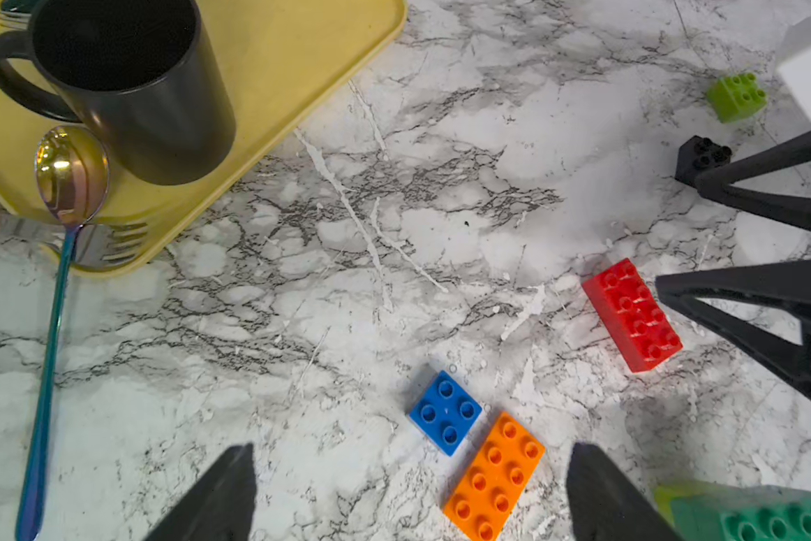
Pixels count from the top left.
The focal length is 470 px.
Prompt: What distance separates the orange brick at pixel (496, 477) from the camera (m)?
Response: The orange brick at pixel (496, 477) sits about 0.266 metres away.

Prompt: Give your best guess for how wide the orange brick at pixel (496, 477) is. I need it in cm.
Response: Close to 3.3 centimetres.

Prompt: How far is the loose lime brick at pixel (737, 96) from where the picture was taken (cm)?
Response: Approximately 38.6 centimetres.

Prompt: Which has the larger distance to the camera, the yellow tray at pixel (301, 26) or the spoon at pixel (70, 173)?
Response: Probably the yellow tray.

